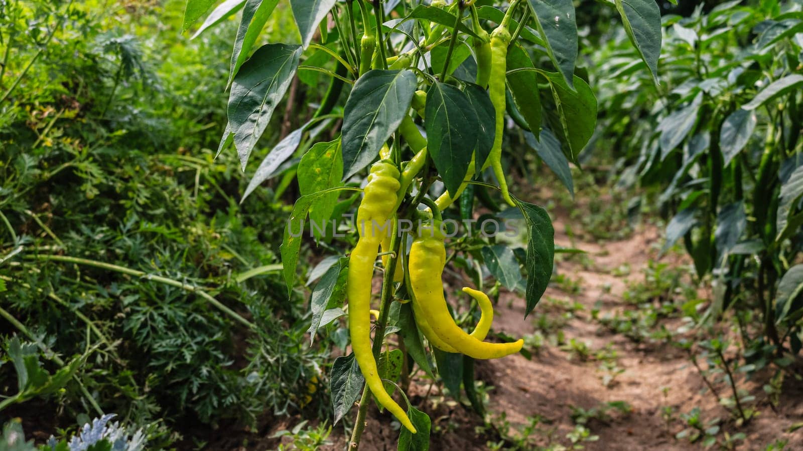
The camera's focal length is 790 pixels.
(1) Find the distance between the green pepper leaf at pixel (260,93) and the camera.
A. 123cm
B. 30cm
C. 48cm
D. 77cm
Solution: C.
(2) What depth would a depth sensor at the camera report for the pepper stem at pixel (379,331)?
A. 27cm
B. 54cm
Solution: B.
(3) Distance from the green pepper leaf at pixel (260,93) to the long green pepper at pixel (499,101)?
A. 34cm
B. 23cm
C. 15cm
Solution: C.
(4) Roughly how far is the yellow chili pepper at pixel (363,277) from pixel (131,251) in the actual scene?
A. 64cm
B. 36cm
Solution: B.
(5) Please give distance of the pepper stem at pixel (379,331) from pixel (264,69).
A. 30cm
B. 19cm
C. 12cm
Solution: B.
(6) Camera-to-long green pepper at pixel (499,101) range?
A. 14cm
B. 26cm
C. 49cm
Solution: C.
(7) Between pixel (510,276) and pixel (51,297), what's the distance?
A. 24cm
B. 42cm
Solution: B.
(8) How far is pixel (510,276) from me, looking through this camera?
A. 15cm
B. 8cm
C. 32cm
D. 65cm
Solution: D.
